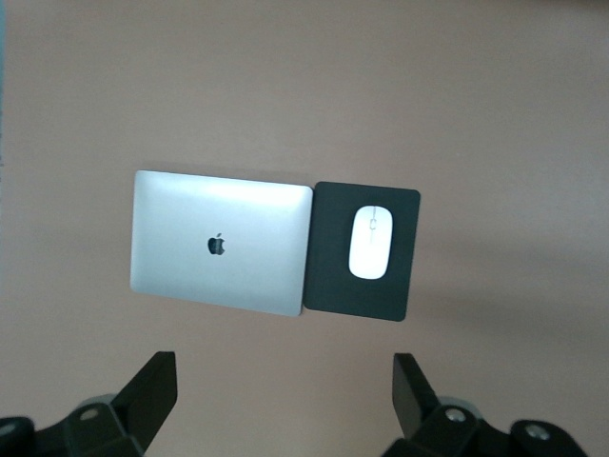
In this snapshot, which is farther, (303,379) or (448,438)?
(303,379)

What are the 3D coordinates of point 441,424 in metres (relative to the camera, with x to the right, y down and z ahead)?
(0.037, 0.053, 0.101)

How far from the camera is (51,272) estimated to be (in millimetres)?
674

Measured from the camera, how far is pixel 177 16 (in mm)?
597

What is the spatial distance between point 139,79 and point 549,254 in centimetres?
70.9

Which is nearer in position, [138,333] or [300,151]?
[300,151]

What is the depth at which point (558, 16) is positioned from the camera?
1.691ft

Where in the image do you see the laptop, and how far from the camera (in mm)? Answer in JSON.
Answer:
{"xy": [221, 243], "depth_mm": 608}

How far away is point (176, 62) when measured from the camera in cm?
60.4

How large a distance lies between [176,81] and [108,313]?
42.5 centimetres

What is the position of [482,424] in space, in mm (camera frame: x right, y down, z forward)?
(51, 55, 106)

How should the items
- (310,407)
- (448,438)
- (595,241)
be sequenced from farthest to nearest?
(310,407)
(595,241)
(448,438)

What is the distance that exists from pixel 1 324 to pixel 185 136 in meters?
0.515

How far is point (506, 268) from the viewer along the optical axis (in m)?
0.556

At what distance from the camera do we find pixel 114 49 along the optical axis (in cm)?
61.8

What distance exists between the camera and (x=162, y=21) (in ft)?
1.974

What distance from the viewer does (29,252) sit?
67.7 centimetres

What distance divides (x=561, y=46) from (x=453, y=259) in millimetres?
337
